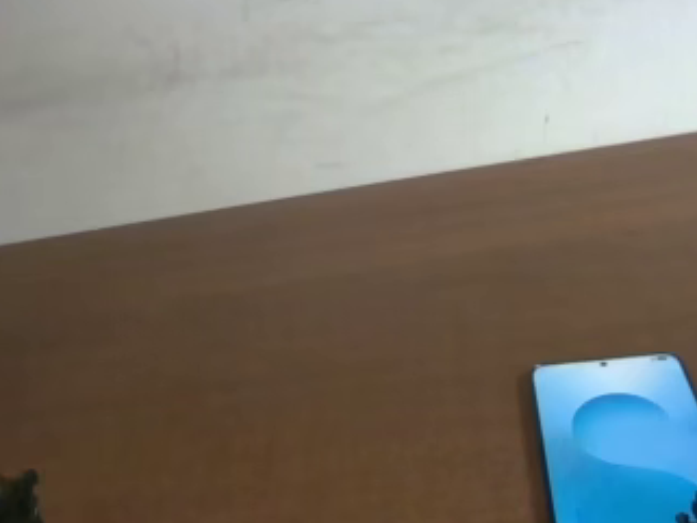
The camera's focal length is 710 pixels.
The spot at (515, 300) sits 0.434 m from the camera.
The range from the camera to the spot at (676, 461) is 0.298 m.
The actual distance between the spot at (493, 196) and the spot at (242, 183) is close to 0.224 m.
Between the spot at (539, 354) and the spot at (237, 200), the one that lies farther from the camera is the spot at (237, 200).
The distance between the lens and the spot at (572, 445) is 0.316 m.
